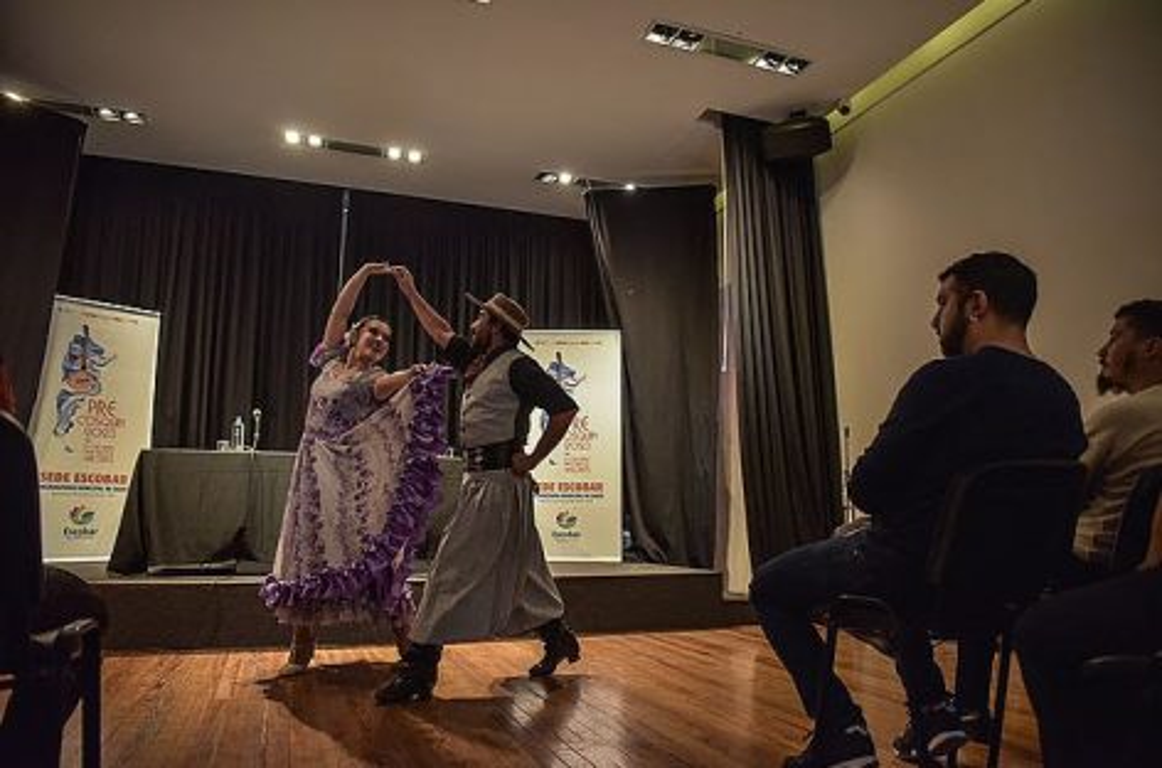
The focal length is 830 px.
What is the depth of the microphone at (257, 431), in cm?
569.9
